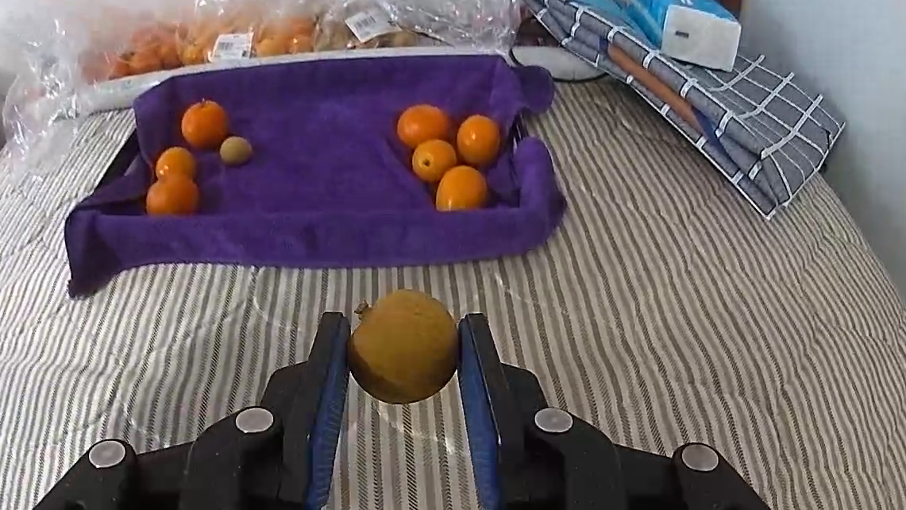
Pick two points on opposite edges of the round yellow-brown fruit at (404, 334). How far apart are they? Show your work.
Actual span ≈ 2.7 cm
Edges: (404, 289), (404, 404)
Span in pixels = 404 − 289 = 115 px
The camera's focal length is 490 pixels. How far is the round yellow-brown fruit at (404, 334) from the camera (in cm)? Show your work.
Depth = focal length × actual span / span in pixels = 490 × 2.7 / 115 = 11.5 cm
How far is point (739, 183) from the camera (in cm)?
32.3
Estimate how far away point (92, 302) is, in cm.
29.4
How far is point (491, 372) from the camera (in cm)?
8.9
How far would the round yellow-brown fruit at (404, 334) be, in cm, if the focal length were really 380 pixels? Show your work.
Depth = focal length × actual span / span in pixels = 380 × 2.7 / 115 = 8.9 cm
